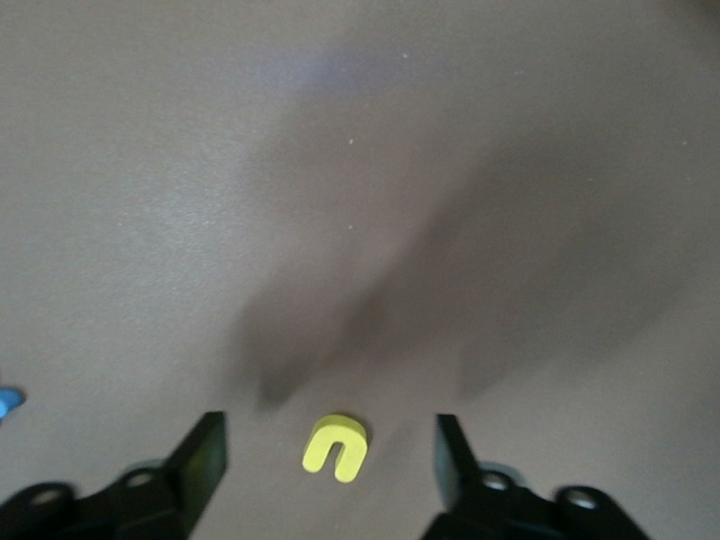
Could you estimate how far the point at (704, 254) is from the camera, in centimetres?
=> Approx. 17.1 cm.
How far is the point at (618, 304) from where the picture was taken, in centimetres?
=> Approx. 17.4 cm.
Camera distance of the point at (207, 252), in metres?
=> Approx. 0.164 m.
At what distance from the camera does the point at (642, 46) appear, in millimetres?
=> Approx. 153 mm.
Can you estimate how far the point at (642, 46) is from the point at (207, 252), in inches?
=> Approx. 6.8 in.
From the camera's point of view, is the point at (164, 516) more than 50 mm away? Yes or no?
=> Yes.
